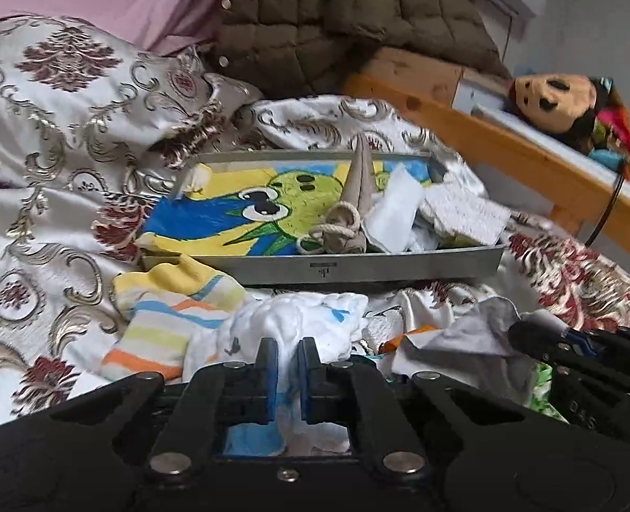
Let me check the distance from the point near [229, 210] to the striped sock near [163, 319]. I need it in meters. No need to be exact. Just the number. 0.23
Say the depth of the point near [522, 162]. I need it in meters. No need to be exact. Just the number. 0.49
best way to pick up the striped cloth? Pinch a raised fold of it and lift slowly so it doesn't drag the cloth next to it.
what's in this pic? A black two-fingered gripper faces a pile of small cloths on a patterned bedspread, with a grey tray holding a bright cartoon print and more fabric items behind it.
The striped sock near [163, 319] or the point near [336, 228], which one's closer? striped sock
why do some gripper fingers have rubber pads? Rubber adds friction and gives a little, so the gripper can hold things securely without squeezing as hard.
